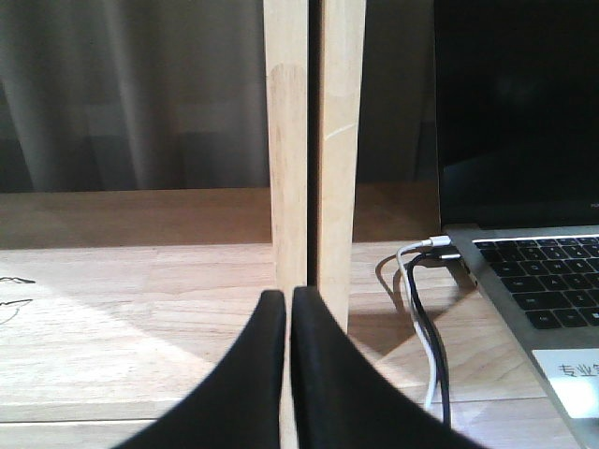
true distance pixel (525,23) to pixel (304,149): 320 mm
pixel (553,178) ↔ pixel (46,98) distance: 577 mm
foreground pick, pixel (304,149) vs pixel (460,32): pixel (304,149)
depth to pixel (525,23): 421 mm
pixel (553,178) depth estimate: 443 mm
distance between pixel (185,335) and pixel (460,32): 351 mm
